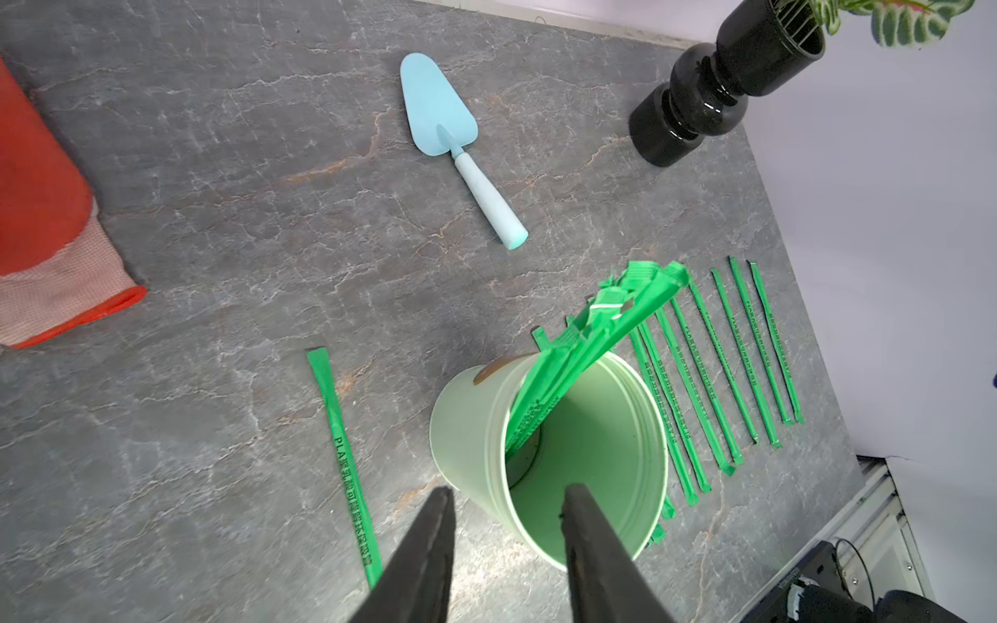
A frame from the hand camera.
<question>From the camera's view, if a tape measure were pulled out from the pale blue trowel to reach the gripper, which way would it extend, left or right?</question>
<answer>Right</answer>
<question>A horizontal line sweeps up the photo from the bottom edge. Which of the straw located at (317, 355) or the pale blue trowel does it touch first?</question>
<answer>The straw</answer>
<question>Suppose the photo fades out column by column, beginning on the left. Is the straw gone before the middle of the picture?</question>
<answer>Yes</answer>
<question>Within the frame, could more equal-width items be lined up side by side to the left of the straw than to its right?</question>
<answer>No</answer>
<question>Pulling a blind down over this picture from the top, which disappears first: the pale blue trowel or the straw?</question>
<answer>The pale blue trowel</answer>
